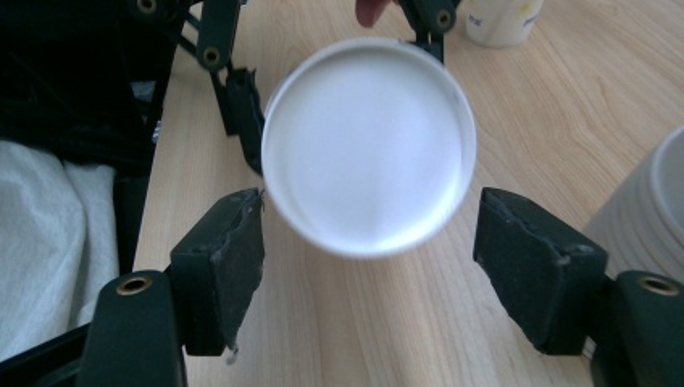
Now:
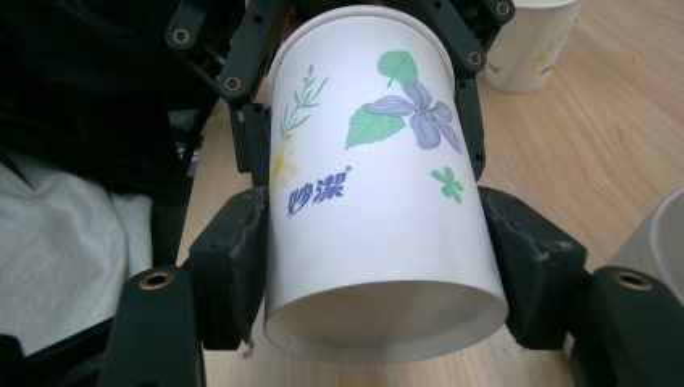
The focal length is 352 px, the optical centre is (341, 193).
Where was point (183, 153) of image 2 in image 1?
[146, 121]
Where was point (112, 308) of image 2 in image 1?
[67, 287]
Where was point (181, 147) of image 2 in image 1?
[144, 116]
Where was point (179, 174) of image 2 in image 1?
[145, 141]
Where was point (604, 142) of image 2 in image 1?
[586, 96]
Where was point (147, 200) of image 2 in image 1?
[110, 171]
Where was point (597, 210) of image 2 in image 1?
[580, 164]
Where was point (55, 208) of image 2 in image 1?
[2, 180]
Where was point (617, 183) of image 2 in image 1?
[599, 136]
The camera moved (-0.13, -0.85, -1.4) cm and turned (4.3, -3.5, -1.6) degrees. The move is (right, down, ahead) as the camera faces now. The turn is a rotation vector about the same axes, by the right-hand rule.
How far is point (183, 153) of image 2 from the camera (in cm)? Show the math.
Match in image 1: (146, 121)
Lens distortion: small
With the camera's turn undone = (146, 121) rotated by (-4.3, 3.5, 1.6) degrees = (177, 145)
Shift in y = 145 - 153 = -8 px, too small to triangulate
Depth by eye ≈ 39.3 cm
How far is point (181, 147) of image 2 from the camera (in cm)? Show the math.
Match in image 1: (144, 116)
Lens distortion: small
With the camera's turn undone = (144, 116) rotated by (-4.3, 3.5, 1.6) degrees = (176, 140)
Shift in y = 140 - 147 = -7 px, too small to triangulate
Depth by eye ≈ 39.5 cm
